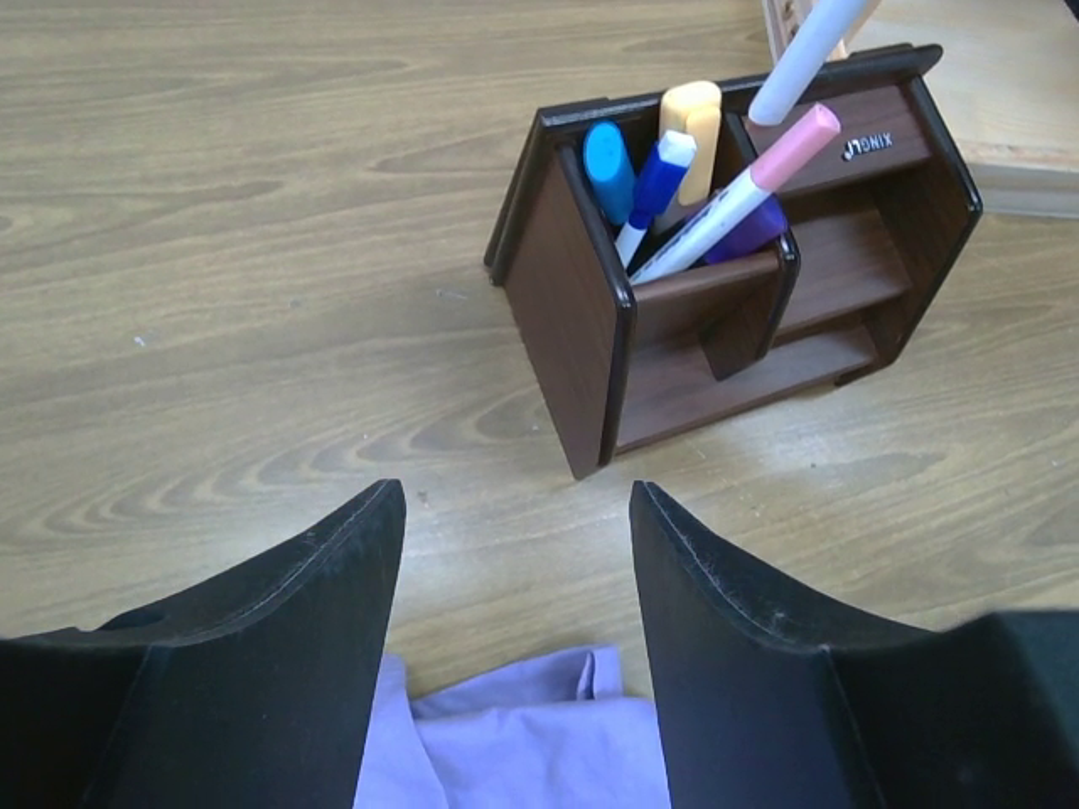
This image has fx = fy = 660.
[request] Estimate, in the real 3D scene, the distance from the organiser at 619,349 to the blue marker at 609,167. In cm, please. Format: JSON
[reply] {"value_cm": 6.8}
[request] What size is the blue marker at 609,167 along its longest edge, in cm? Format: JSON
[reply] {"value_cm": 3.8}
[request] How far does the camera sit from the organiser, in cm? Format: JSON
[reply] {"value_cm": 25.8}
